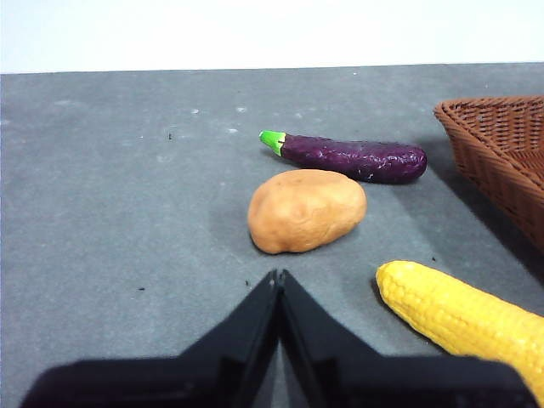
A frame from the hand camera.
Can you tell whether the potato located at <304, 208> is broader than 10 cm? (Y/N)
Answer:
N
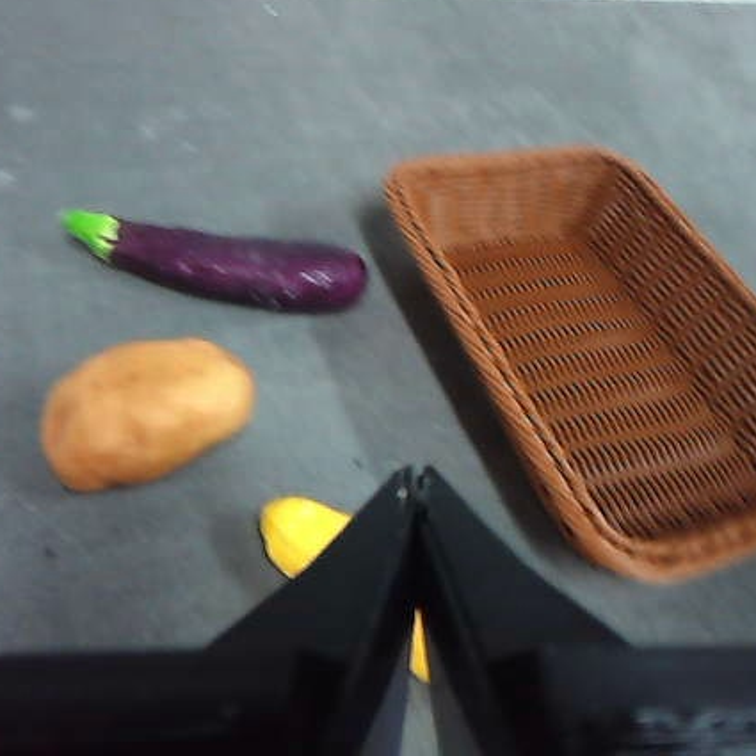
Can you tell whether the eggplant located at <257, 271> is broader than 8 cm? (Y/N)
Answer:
N
